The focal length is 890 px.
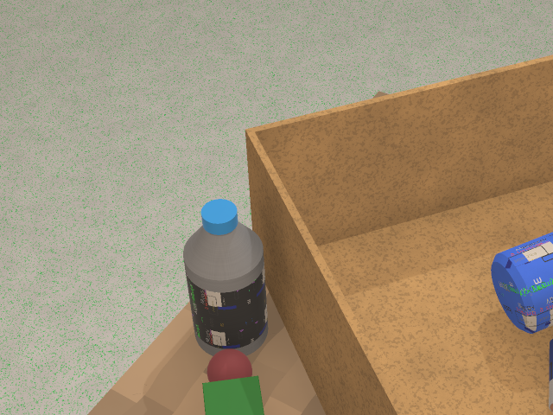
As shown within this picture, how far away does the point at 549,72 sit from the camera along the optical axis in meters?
0.871

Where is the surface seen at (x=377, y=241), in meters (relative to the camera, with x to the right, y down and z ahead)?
(0.104, 0.035, 0.923)

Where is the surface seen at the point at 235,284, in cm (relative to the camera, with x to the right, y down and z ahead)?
(-3.5, 6.5, 75.6)

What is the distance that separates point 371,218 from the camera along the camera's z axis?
921mm

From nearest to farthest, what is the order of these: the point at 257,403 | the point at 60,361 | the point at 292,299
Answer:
the point at 257,403
the point at 292,299
the point at 60,361

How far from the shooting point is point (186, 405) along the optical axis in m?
0.787

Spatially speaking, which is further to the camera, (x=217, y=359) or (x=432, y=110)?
(x=432, y=110)

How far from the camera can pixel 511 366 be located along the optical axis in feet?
2.636

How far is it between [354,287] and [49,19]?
6.650 ft

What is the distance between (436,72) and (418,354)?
1676 mm

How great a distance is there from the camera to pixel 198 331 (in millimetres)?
818

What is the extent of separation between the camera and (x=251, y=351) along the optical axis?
0.825 meters

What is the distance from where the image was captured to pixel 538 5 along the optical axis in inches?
103.09

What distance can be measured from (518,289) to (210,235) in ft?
0.884

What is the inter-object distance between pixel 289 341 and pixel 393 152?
8.19 inches

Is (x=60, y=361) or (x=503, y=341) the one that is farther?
(x=60, y=361)

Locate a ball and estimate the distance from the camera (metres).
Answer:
[229,366], 0.770 metres

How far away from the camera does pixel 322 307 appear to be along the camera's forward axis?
2.267 feet
